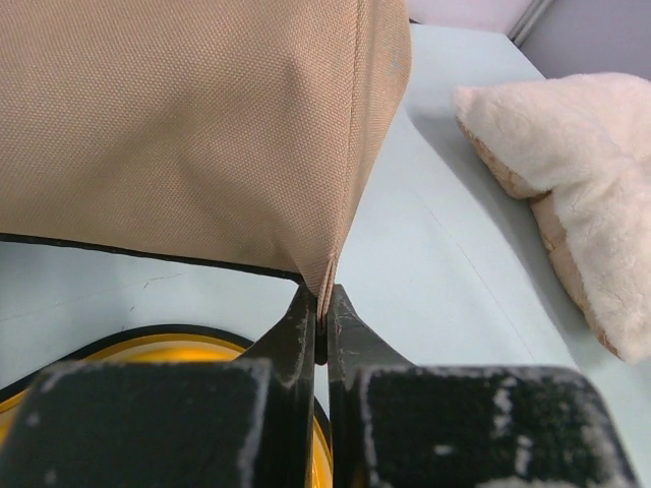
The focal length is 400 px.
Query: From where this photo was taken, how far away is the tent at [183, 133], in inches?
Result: 4.7 inches
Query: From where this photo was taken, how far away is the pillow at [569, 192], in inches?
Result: 15.9 inches
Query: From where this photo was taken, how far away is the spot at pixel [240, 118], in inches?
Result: 4.5 inches
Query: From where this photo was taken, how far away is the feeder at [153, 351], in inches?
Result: 10.0 inches
